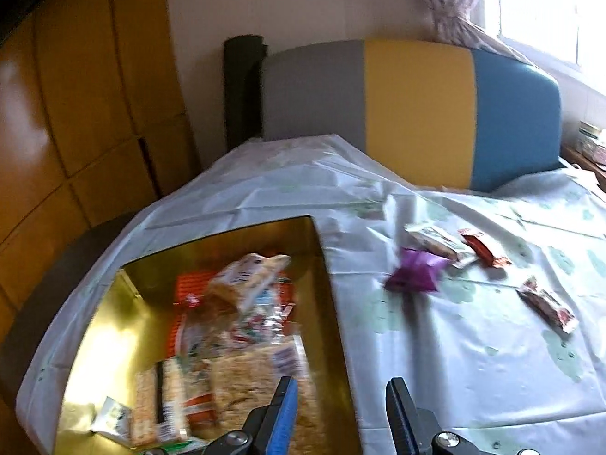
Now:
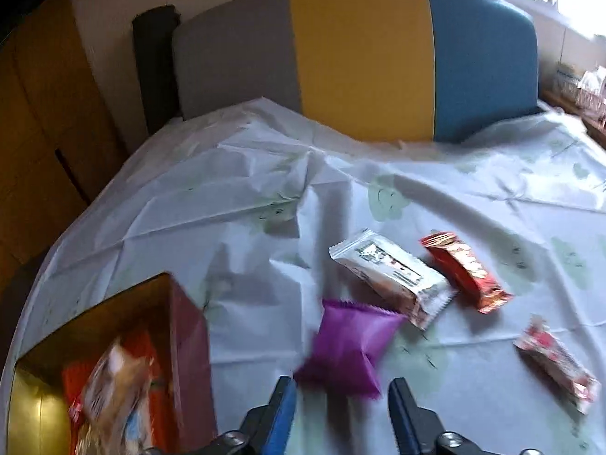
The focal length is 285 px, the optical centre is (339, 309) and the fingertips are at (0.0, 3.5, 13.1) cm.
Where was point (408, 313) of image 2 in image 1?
[451, 260]
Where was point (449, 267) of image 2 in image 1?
[475, 245]
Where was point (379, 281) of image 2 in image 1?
[435, 244]
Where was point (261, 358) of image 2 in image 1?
[363, 273]
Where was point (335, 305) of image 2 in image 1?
[410, 250]
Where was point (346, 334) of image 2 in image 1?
[420, 259]
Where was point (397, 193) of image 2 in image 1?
[444, 208]
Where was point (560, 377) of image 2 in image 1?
[548, 309]
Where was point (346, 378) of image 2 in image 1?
[418, 282]
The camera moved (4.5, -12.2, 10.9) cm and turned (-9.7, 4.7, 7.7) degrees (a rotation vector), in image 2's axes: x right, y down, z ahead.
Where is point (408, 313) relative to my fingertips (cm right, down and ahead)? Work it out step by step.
Same point in image 1: (451, 260)
Lens distortion: small
Corrected for the turn = (451, 260) rotated by (9.7, -4.7, -7.7) degrees = (419, 197)
Shift in y = 197 - 313 = -116 px
Pixels from centre = 197 - 309 = -112 px
Depth = (focal length · move down - pixels from centre · move ahead) / shift = (285 · (-12.2) - (-112) · 10.9) / (-116) = (-3477 - (-1220.8)) / (-116) = -2256.2 / (-116) = 19.4 cm
Right of the camera = (x - centre x) · depth / focal length = (408 - 339) · 19.4 / 285 = 4.7 cm
Down from the camera = (y - centre y) · depth / focal length = (313 - 309) · 19.4 / 285 = 0.3 cm
Offset = (right, down, depth) - fingertips = (4.7, 0.3, 19.4) - (0.0, 3.5, 13.1) = (4.7, -3.2, 6.3) cm
Between the fingers? no
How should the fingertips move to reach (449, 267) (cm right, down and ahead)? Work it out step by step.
Same point in image 1: (475, 245)
Lens distortion: too large to triangulate
Depth by eye ≈ 20.7 cm
Right of the camera ≈ 8.5 cm
Down from the camera ≈ -3.2 cm
Offset = (right, down, depth) - fingertips = (8.5, -3.2, 20.7) - (0.0, 3.5, 13.1) = (8.5, -6.7, 7.6) cm
Between the fingers? no
